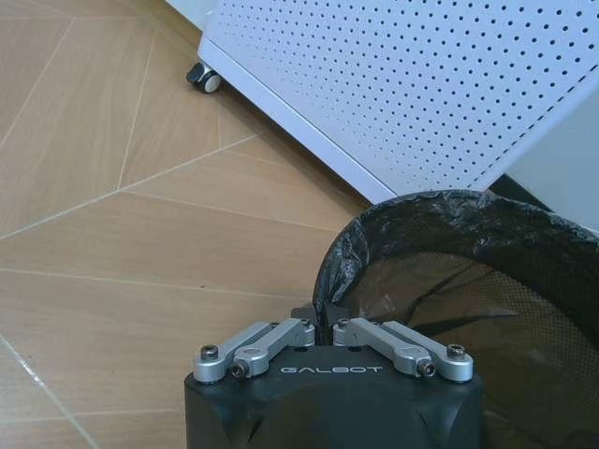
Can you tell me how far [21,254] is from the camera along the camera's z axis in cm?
39.1

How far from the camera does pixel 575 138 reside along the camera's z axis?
0.876m

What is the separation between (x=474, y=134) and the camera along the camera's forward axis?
50.1cm

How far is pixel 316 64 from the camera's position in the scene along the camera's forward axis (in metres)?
0.578

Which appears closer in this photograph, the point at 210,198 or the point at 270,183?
the point at 210,198

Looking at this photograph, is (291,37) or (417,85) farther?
(291,37)

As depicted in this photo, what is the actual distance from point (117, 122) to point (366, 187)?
0.417 meters

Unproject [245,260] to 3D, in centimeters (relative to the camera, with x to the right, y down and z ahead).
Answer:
(-7.7, 4.3, 51.8)

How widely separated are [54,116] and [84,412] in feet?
1.375

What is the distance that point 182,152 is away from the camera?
59.9 centimetres

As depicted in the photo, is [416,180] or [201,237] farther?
[416,180]

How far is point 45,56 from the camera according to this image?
0.600m

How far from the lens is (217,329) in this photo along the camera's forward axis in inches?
17.17

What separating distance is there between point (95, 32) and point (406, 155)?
24.91 inches

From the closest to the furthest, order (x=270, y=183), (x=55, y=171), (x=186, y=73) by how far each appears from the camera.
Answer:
(x=55, y=171)
(x=270, y=183)
(x=186, y=73)

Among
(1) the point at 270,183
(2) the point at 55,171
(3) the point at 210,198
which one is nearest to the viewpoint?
(2) the point at 55,171

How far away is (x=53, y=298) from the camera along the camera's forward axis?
0.379m

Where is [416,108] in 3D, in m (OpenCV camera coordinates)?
(0.166, -0.174, 0.527)

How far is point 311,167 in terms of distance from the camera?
725 millimetres

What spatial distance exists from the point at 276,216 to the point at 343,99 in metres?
0.214

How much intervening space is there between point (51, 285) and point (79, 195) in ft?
0.440

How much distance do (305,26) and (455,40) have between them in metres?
0.224

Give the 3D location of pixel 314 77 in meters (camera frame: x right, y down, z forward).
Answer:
(0.023, -0.245, 0.589)
